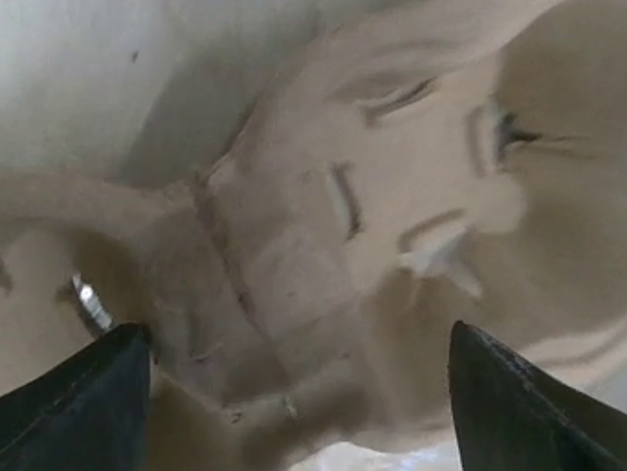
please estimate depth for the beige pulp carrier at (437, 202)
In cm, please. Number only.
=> 20
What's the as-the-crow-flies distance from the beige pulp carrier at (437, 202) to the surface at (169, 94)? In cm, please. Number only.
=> 8
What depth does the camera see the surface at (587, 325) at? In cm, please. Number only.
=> 17
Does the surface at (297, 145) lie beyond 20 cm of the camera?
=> Nope.
